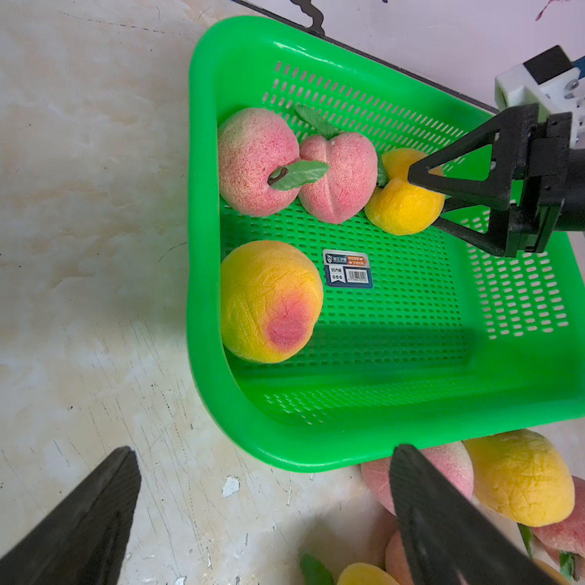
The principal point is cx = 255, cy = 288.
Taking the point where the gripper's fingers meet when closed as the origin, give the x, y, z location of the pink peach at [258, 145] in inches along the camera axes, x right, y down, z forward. [0.0, -5.4, 4.9]
